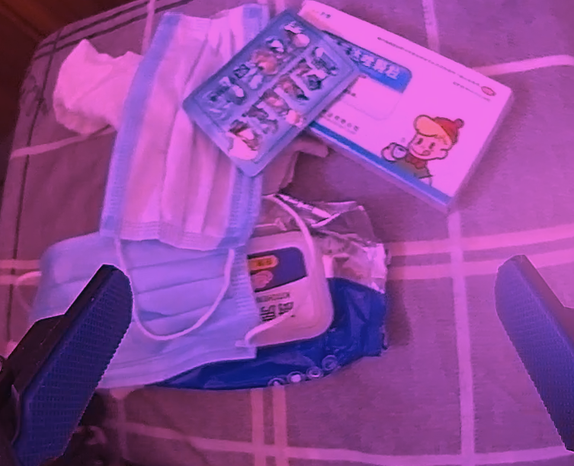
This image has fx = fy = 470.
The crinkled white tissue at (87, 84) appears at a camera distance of 33 cm.
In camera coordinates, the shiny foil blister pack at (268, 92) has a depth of 28 cm.
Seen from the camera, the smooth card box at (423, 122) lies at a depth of 26 cm.
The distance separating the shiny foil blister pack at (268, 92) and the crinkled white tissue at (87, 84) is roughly 16 cm.
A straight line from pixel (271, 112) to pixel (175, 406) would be 21 cm long.
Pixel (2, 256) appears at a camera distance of 40 cm.
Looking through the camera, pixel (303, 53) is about 28 cm away.
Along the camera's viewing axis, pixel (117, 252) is 26 cm out.
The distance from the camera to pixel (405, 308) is 27 cm.
